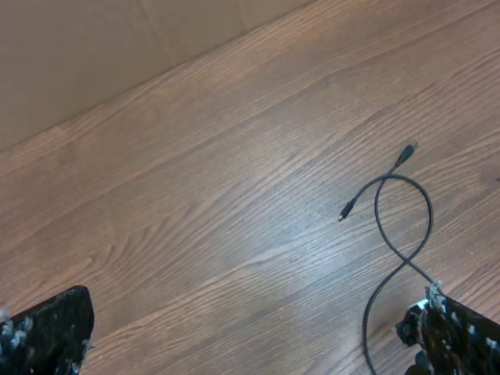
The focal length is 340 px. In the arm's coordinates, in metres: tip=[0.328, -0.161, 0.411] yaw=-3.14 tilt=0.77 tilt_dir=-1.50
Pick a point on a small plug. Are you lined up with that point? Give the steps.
Small plug: at (346, 211)
Where the gripper would land if it went straight down: (279, 298)
Offset right in the image ≈ 0.102 m
Offset up in the image ≈ 0.128 m
Image right, in the arm's axes = (cos(yaw), sin(yaw)) = (cos(-3.14), sin(-3.14)) = (-1.000, -0.002)
Image up, in the arm's axes = (-sin(yaw), cos(yaw)) = (0.002, -1.000)
Move = offset right × image right + offset up × image up = 0.102 × (-1.000, -0.002) + 0.128 × (0.002, -1.000) = (-0.102, -0.128) m
New position = tip + move = (0.328, -0.161) + (-0.102, -0.128) = (0.226, -0.289) m
Distance to move = √((-0.102)² + (-0.128)²) = 0.164 m
Lined up (within 0.02 m)? 0.164 ≥ 0.02, so no
